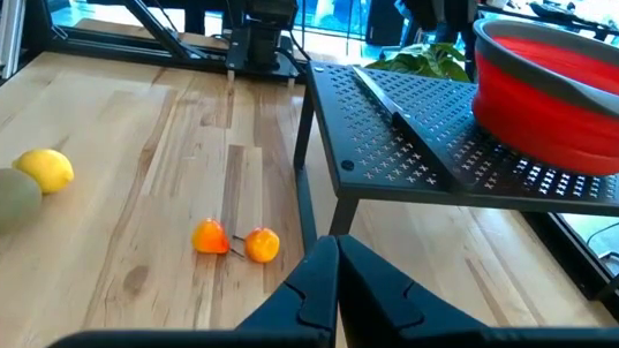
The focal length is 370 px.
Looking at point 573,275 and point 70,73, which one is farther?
point 70,73

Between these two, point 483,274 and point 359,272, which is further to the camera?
point 483,274

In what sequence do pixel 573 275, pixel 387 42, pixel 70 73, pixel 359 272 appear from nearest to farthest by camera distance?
pixel 359 272 < pixel 573 275 < pixel 70 73 < pixel 387 42

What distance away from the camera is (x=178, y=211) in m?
0.39

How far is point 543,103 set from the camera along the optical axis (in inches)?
11.02

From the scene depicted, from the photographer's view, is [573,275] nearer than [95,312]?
No

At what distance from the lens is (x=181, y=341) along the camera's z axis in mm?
33

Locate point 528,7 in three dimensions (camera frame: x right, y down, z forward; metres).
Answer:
(1.373, -1.044, 2.368)

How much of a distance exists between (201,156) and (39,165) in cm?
17.0

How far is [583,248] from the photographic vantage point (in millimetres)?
437

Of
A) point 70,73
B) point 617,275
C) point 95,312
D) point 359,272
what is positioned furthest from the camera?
point 70,73

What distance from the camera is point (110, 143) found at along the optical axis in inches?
17.89

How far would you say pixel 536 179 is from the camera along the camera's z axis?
0.987ft

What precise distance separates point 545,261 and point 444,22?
0.38 meters

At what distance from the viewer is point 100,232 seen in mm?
347

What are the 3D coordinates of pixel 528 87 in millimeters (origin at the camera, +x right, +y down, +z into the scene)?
(165, -65, 283)

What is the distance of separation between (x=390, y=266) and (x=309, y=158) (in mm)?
430

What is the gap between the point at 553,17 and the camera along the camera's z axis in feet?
7.68

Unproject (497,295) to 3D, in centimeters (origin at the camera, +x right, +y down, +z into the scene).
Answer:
(19.2, 12.4, 37.8)

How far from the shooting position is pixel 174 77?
62.4 centimetres

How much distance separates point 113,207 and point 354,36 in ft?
11.50

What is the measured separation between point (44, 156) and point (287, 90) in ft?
1.31

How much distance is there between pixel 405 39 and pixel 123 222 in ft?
9.34
